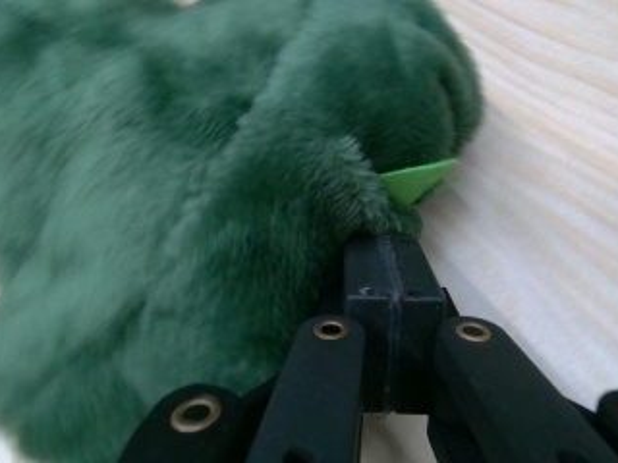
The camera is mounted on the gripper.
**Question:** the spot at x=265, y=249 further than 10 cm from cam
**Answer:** Nope.

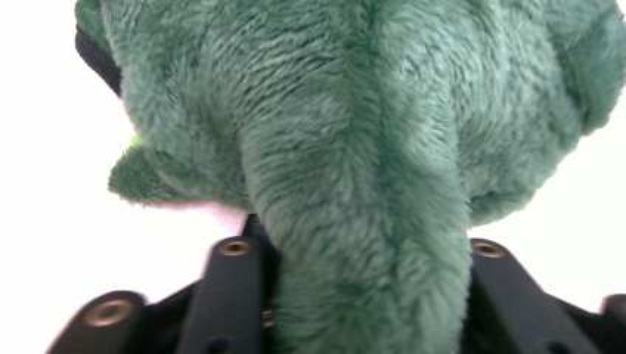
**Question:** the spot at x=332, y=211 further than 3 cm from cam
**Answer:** Yep.

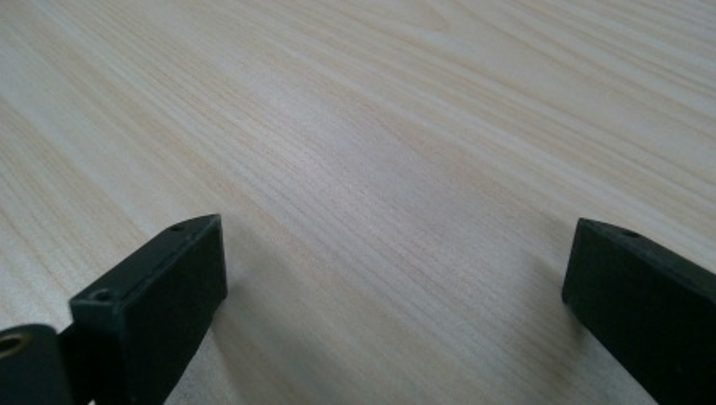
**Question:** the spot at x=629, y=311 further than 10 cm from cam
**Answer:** Nope.

